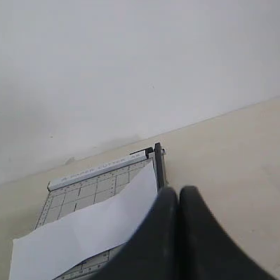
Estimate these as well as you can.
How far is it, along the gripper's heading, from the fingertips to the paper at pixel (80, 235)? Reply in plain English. Estimated 10 in.
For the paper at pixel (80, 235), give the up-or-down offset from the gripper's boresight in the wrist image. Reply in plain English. Go 8 in down.
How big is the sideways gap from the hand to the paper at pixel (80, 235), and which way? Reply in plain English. Should be 5 in to the left.
